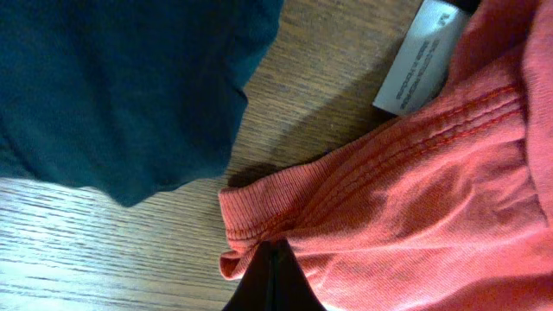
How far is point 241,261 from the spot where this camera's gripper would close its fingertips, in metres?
0.018

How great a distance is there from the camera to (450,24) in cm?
8.4

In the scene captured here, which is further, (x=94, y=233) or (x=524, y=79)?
(x=94, y=233)

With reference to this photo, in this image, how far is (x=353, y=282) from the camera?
10.1 centimetres

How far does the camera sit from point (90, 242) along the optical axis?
113mm

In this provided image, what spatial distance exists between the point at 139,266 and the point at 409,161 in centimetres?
11.4

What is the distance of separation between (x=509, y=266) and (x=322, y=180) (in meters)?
0.087

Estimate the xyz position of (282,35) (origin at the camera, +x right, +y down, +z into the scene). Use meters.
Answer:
(0.002, -0.036, 0.084)

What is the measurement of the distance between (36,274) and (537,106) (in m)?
0.187

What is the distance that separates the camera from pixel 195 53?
50 mm

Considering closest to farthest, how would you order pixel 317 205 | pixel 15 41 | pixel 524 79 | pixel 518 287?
1. pixel 15 41
2. pixel 524 79
3. pixel 317 205
4. pixel 518 287

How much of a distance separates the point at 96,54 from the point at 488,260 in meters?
0.141

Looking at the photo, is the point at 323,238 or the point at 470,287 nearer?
the point at 323,238

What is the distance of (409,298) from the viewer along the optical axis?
0.106 m

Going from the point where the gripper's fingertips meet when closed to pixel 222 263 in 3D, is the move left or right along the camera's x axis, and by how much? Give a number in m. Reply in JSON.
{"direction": "left", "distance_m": 0.021}

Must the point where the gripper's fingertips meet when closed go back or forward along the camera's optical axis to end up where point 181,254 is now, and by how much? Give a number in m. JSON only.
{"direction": "forward", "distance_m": 0.022}

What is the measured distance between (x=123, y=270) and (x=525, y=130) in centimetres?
15.3

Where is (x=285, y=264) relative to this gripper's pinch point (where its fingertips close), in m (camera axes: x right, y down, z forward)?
(0.003, -0.005, -0.021)

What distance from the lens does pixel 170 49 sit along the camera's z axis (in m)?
0.047

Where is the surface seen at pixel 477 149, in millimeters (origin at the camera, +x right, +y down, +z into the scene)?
(57, -2, 79)

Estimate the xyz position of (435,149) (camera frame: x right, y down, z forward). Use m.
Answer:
(0.045, -0.002, 0.080)

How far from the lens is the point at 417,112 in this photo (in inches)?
3.26

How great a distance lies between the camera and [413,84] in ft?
0.298

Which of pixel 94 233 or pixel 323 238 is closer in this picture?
pixel 323 238

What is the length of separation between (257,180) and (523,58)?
0.278 feet

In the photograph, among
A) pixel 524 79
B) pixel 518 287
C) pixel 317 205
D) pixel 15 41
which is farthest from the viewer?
pixel 518 287

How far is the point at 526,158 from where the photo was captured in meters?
0.083
